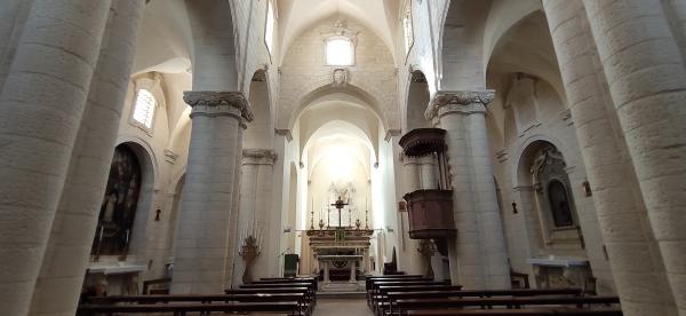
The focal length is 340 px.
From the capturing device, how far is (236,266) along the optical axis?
33.5ft

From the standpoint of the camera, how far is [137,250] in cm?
1113

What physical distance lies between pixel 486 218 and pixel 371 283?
3206mm

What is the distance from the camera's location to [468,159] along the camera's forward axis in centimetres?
701

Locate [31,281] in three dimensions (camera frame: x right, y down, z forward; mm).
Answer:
(-1773, 700, 1917)

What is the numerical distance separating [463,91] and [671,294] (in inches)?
223

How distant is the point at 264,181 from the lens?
11.6 m

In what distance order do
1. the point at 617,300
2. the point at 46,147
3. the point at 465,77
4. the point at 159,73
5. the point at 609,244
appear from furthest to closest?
the point at 159,73 → the point at 465,77 → the point at 617,300 → the point at 609,244 → the point at 46,147

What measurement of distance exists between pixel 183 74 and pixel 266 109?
3.55 meters

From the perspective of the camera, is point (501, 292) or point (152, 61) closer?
point (501, 292)

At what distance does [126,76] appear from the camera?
2.83 m

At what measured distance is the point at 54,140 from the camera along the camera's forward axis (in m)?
2.05

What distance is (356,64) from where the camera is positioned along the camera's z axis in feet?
46.0

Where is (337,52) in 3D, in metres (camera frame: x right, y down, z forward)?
(-0.22, -4.53, 14.44)

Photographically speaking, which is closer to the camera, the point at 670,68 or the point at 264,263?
the point at 670,68

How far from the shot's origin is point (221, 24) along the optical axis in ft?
23.6

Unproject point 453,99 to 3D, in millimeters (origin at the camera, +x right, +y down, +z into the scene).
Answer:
(2366, -1263, 7223)

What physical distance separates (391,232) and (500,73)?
7185 mm

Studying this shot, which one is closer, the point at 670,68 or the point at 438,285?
the point at 670,68

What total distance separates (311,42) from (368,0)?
290cm

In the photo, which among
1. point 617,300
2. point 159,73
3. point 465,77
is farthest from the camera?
point 159,73

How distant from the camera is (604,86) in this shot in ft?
8.58

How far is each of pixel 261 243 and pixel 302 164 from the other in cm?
802
